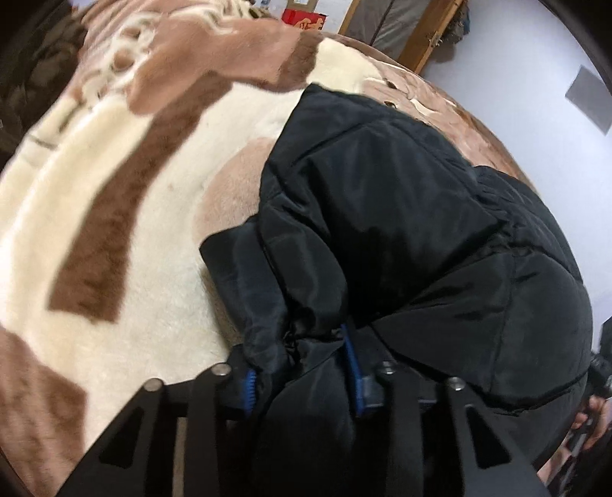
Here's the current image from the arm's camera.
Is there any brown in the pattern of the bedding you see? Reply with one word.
Yes
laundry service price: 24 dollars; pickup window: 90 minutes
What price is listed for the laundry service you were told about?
The laundry service is listed at 24 dollars.
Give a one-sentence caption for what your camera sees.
A gripper holds a dark, puffy piece of fabric above a patterned plush blanket.
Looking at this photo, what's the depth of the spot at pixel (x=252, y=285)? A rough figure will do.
4 inches
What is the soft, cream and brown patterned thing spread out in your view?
A plush blanket
